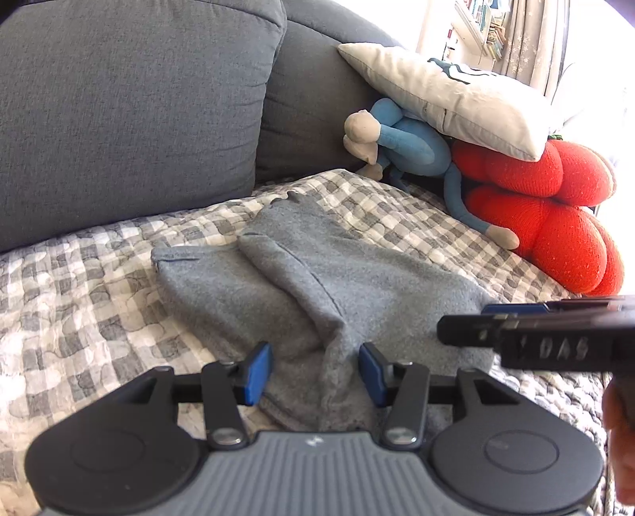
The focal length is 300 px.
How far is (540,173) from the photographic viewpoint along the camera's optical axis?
32.7 centimetres

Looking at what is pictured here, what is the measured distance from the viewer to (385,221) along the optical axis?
32.6cm

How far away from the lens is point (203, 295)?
16.2 cm

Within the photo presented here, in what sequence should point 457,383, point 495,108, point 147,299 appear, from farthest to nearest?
point 495,108 → point 147,299 → point 457,383

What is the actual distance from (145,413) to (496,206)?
508mm

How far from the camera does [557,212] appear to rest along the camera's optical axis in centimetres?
33.8

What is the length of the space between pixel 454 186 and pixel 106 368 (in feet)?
1.806

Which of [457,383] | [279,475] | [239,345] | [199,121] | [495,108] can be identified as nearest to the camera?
[279,475]

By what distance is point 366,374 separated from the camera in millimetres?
118

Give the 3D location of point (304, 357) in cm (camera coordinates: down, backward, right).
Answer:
(4.0, -14.7, -0.4)

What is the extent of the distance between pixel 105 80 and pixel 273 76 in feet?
0.851

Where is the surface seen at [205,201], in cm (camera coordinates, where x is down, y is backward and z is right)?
(-8.6, -30.6, -11.9)

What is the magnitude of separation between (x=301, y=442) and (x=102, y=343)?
14.9 centimetres

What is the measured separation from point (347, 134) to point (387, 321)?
1.030 ft

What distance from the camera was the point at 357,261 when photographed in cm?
23.2

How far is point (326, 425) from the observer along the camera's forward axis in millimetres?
109

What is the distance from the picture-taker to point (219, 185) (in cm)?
30.8

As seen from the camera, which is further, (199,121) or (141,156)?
(199,121)

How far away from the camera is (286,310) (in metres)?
0.165

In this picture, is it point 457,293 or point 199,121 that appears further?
point 199,121

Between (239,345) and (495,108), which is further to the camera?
(495,108)

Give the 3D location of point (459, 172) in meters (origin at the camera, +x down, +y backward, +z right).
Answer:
(-0.199, -0.481, 0.274)

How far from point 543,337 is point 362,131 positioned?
36.6cm
